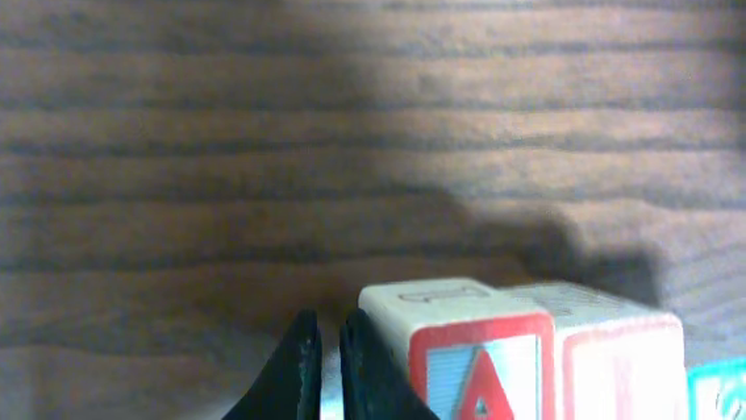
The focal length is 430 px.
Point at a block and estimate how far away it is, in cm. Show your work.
Pixel: (466, 335)
Opposite edges: (388, 348), (553, 348)
Size in pixels = 553 - 388 = 165 px
True size ≈ 3.0 cm
Distance = focal length · true size / size in pixels = 430 · 3.0 / 165 = 7.8 cm
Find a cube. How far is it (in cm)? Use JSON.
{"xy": [715, 354], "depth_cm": 12.6}
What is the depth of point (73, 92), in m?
0.087
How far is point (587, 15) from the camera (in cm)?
11.6
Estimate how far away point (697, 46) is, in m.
0.124
